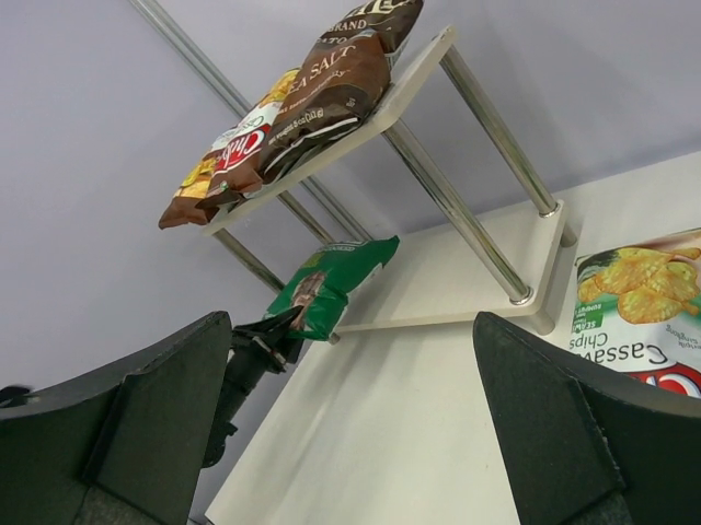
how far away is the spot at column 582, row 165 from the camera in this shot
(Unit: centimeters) It's about 69.6 centimeters away.
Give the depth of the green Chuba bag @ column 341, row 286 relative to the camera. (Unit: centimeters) Depth: 67.5 centimeters.
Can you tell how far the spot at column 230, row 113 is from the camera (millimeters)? 956 millimeters or so.
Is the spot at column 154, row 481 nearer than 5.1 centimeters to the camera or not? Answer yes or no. no
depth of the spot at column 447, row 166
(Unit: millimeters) 828 millimeters or so.
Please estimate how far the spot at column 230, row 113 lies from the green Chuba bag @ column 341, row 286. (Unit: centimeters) Looks like 53.5 centimeters.
